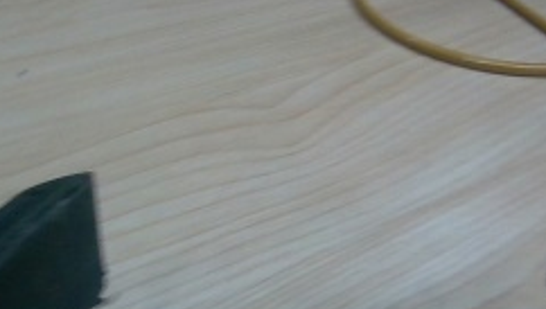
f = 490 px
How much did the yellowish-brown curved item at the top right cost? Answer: The photo can't show what it cost.
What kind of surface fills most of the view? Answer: A pale, wood-grained surface
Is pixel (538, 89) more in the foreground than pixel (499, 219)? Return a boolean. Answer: false
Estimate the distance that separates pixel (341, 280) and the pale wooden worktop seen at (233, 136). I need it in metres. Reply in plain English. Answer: Taking depth into account, pixel (341, 280) and the pale wooden worktop seen at (233, 136) are 0.078 m apart.
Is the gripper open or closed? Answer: Can't tell; only one dark part is visible
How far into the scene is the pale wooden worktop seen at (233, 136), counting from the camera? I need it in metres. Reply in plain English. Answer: The depth at the pale wooden worktop seen at (233, 136) is 0.198 m.
